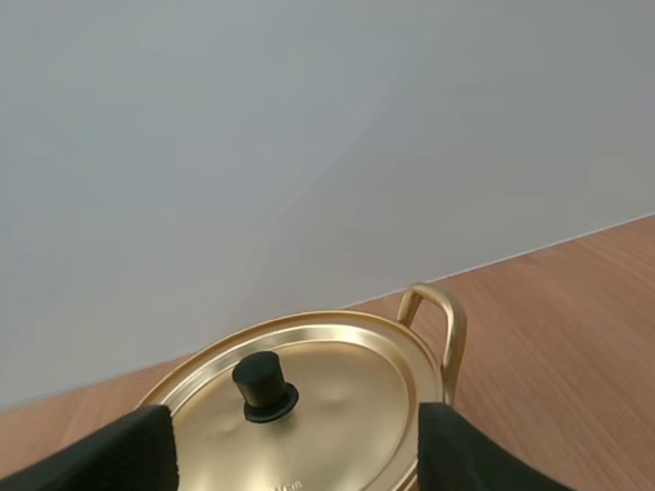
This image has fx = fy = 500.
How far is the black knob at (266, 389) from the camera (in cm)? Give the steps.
Real size ≈ 3.2 cm
Opposite edges: (254, 352), (276, 418)
Apparent size = √((276 - 254)² + (418 - 352)²) = 70 px
Depth = focal length × real size / apparent size = 500 × 3.2 / 70 = 22.9 cm
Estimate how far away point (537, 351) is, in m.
0.336
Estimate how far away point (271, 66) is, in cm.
34.9
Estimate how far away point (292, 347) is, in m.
0.301
